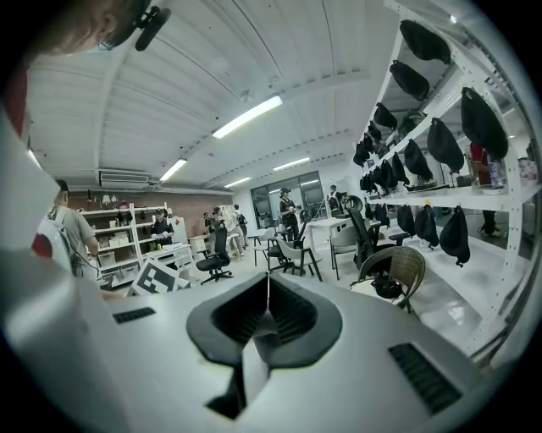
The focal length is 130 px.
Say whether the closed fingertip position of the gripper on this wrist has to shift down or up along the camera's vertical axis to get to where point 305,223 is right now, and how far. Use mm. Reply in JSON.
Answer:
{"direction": "down", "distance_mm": 141}

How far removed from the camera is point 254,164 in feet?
13.146

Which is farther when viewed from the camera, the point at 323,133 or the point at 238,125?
the point at 323,133

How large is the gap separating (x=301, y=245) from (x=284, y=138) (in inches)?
101.46

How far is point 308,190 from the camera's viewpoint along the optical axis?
4.525 metres

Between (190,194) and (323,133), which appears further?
(190,194)

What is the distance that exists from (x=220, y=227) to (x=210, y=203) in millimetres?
3191

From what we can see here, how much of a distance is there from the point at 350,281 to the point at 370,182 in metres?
1.343

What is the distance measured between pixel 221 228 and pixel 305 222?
1.521 meters

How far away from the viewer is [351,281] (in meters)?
1.452

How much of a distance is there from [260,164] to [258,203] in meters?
1.449

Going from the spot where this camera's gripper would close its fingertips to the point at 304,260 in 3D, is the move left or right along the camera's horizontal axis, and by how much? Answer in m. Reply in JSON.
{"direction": "right", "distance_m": 0.436}

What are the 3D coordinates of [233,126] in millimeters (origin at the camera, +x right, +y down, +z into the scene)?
(-565, -1278, 1677)

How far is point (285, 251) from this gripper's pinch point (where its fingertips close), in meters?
1.548

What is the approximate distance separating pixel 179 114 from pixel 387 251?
3.137m

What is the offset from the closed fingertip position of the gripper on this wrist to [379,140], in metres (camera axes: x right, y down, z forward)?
(1.042, -0.721, 0.791)

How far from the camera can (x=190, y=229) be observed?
162.86 inches

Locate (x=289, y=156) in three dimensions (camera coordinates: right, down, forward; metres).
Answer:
(0.590, -1.740, 3.885)

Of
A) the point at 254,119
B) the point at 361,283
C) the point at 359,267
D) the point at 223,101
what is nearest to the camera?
the point at 361,283

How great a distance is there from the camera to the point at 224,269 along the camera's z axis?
278.8cm

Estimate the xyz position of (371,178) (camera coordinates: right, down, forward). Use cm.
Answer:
(123.8, -40.7, 130.7)

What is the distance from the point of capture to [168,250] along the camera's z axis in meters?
1.970

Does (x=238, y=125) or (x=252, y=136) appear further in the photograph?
(x=252, y=136)

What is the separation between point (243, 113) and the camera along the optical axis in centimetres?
147.3

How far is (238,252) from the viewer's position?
339.7 cm

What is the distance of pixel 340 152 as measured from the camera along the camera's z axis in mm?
4095

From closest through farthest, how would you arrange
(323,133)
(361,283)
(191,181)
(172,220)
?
(361,283)
(323,133)
(172,220)
(191,181)
